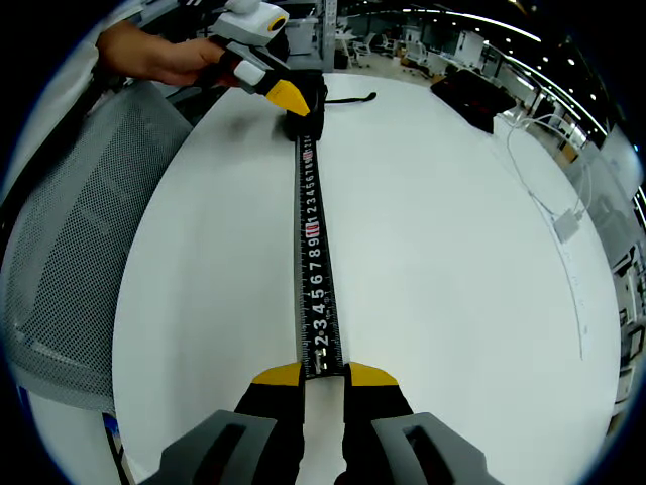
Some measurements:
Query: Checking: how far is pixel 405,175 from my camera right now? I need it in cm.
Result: 21.2 centimetres
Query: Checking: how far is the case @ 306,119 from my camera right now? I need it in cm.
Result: 20.5 centimetres
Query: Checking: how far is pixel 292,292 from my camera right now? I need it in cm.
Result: 15.0 centimetres
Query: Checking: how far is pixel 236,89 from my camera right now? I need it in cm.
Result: 36.3 centimetres
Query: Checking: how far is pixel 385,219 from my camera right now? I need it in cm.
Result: 18.3 centimetres
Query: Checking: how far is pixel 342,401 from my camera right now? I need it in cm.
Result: 11.7 centimetres
